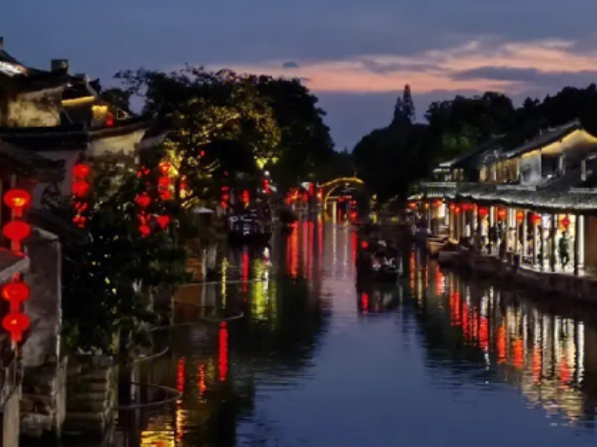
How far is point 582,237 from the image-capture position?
221 feet

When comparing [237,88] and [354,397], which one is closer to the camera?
[354,397]

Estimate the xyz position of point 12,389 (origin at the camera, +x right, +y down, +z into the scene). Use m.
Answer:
(-4.55, 2.64, 23.19)

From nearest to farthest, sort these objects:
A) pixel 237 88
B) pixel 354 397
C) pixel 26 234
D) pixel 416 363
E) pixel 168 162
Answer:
pixel 26 234
pixel 354 397
pixel 416 363
pixel 168 162
pixel 237 88

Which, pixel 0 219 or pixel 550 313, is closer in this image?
pixel 0 219

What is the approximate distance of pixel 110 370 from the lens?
30147 mm

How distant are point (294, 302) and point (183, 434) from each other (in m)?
29.1

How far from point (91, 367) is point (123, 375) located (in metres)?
6.37

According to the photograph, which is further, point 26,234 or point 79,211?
point 79,211

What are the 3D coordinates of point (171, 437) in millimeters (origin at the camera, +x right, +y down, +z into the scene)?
(-2598, 4385, 29964)

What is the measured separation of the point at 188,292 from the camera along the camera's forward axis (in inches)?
2341

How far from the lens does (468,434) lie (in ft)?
104

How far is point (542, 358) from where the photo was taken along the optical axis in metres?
43.8

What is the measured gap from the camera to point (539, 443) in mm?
30643

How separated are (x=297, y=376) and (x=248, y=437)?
912 centimetres

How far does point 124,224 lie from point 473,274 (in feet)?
165

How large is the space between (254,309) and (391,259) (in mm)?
16469

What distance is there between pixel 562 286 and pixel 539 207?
5390 millimetres

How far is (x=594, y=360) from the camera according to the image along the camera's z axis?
43.0 metres

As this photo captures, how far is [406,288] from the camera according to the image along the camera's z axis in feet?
227

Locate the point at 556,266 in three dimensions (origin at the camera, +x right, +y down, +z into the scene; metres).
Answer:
(12.32, 2.07, 69.90)

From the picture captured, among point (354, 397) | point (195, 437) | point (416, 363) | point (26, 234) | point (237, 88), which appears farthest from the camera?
point (237, 88)

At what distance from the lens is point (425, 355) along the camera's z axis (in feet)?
148
